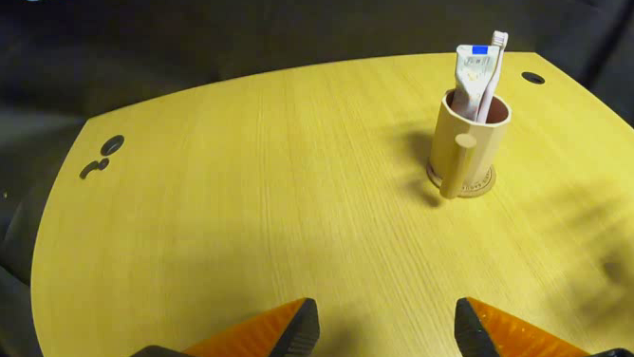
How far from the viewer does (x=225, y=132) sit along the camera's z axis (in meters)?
0.457

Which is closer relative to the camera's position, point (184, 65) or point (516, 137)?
point (516, 137)

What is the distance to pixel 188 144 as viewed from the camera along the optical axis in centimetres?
44.6

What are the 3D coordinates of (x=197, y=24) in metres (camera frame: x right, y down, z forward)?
(-0.212, -0.275, 0.412)

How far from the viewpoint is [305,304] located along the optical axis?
138 millimetres

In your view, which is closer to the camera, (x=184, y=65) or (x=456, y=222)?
(x=456, y=222)

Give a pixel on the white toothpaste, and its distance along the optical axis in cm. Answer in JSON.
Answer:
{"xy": [471, 77], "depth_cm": 25.4}

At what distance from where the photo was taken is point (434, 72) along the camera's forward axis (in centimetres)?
53.4

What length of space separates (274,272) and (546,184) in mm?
366

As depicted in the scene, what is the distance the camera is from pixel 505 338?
8.4 cm

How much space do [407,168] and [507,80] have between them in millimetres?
373

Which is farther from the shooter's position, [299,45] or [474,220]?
[299,45]

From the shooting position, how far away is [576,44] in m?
0.505

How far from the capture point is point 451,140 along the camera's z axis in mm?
301

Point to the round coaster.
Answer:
(465, 190)

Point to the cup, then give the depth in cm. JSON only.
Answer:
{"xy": [467, 150], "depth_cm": 25.6}

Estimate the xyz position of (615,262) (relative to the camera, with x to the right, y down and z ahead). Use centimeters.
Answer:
(35.6, 12.8, 22.4)

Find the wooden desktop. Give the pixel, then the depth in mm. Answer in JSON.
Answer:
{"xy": [241, 221], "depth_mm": 343}

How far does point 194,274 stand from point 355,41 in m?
0.493

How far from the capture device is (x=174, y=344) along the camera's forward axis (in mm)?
243

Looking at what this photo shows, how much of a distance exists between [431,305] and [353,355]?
0.304 feet
